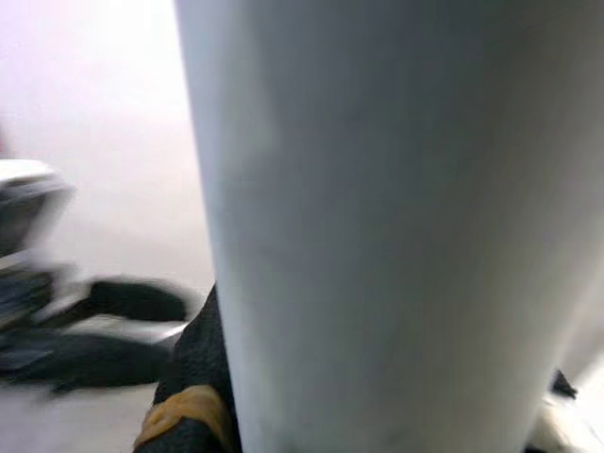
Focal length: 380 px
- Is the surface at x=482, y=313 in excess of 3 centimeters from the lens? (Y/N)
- Y
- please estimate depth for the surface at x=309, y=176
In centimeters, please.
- 4.6 centimeters or so.
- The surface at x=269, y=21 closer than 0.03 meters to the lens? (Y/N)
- N
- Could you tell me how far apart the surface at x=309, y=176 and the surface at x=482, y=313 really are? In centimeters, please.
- It comes to 2.9 centimeters.
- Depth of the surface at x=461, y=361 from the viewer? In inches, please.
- It's about 2.1 inches away.
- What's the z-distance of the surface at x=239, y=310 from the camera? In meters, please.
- The depth is 0.061 meters.
